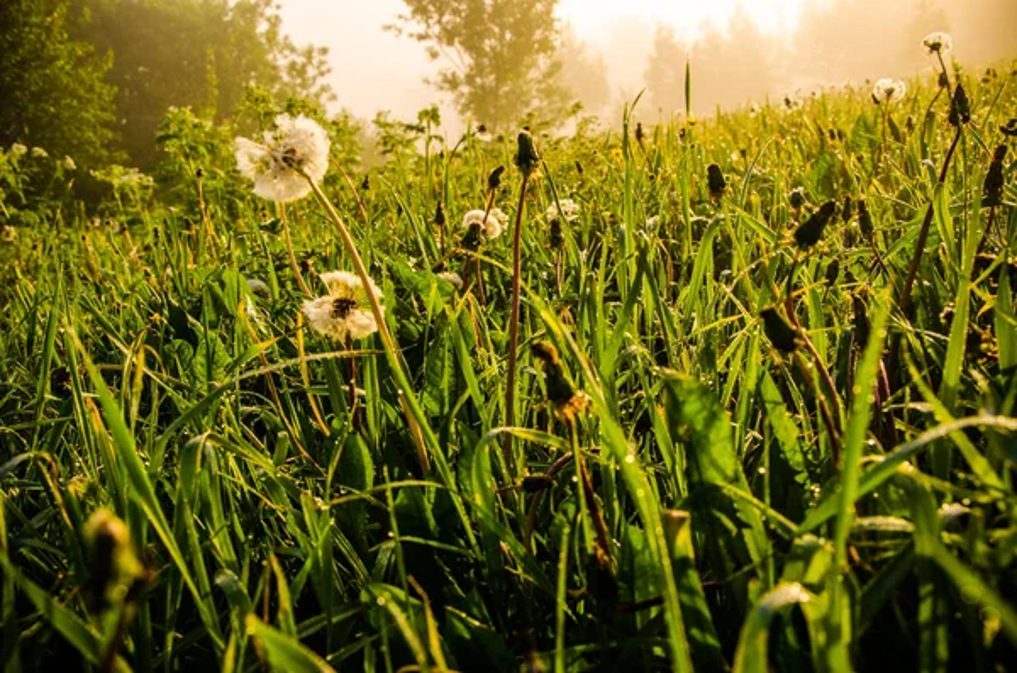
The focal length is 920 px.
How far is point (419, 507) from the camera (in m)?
0.397
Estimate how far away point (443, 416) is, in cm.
48.8
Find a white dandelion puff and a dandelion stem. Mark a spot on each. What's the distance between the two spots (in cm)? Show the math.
White dandelion puff: at (285, 158), depth ≈ 46.9 cm
Dandelion stem: at (514, 324), depth ≈ 43.4 cm
Difference in the image plane ≈ 14.4 cm
Depth difference = 46.9 - 43.4 = 3.5 cm
Distance = √(difference in the image plane² + depth difference²) = √(14.4² + 3.5²) = 14.8 cm
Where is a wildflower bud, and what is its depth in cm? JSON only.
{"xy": [111, 560], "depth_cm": 24.7}
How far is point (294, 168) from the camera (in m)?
0.461
